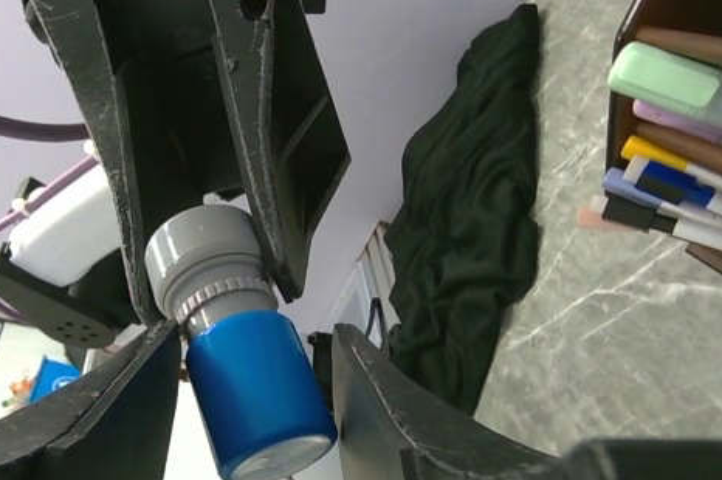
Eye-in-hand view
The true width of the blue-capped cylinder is 25 millimetres.
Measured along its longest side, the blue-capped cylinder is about 68 millimetres.
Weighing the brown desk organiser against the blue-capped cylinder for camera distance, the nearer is the blue-capped cylinder.
